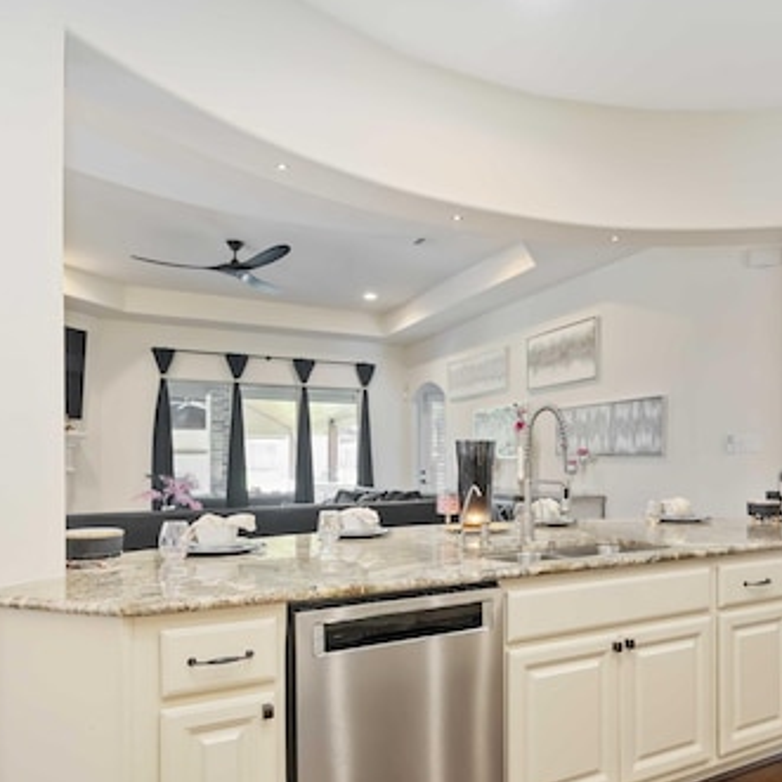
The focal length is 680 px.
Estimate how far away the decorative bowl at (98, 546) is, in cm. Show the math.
Edges: (65, 545), (124, 542)
Physical size: about 18.1 cm
Size in pixels = sqrt((124 - 65)^2 + (545 - 542)^2) = 59 px
Depth = focal length * physical size / size in pixels = 680 * 18.1 / 59 = 208.6 cm
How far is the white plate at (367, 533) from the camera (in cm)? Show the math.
Edges: (339, 535), (388, 532)
Physical size: about 19.9 cm
Size in pixels = sqrt((388 - 339)^2 + (535 - 532)^2) = 49 px
Depth = focal length * physical size / size in pixels = 680 * 19.9 / 49 = 276.2 cm
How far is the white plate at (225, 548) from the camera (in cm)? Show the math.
Edges: (188, 550), (262, 545)
Physical size: about 25.1 cm
Size in pixels = sqrt((262 - 188)^2 + (550 - 545)^2) = 74 px
Depth = focal length * physical size / size in pixels = 680 * 25.1 / 74 = 230.6 cm
